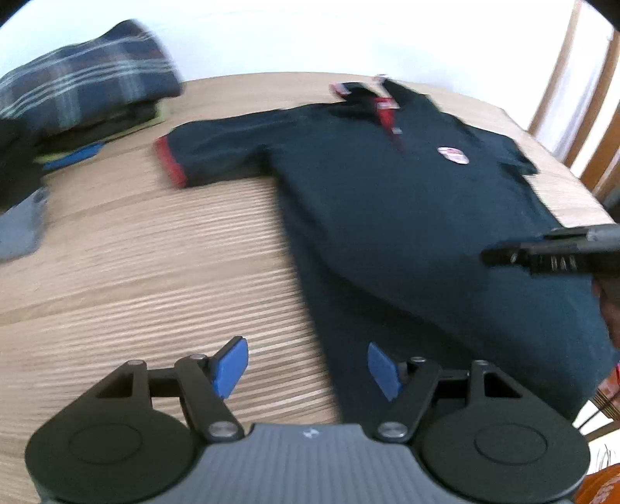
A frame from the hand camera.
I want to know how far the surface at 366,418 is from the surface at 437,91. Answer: Roughly 35 in.
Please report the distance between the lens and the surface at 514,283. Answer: Estimated at 11 in.
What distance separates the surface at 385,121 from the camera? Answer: Its depth is about 17 in.
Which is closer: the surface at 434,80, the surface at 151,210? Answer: Looks like the surface at 151,210.
